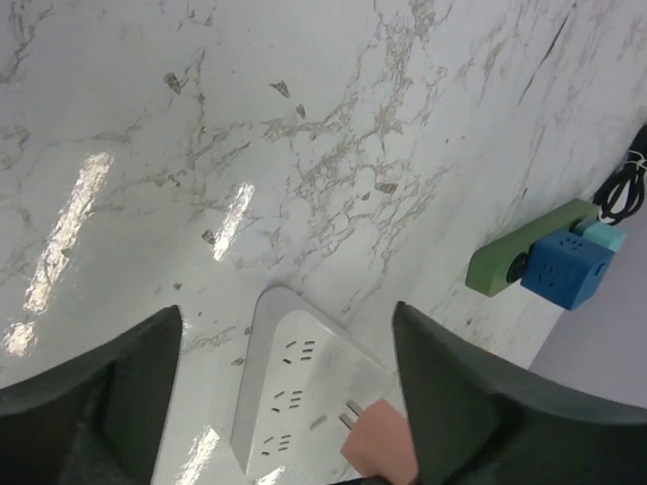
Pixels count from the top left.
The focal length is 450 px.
[request] Q: how far are the fingertips from the green socket strip (cm)?
[reply] 37.1 centimeters
[request] My fingers vs the small pink plug: how far apart, left to right (cm)?
[reply] Right by 5.1 centimeters
[request] I'd like the distance from the camera to the small pink plug. In cm, please.
[reply] 24.8 centimeters
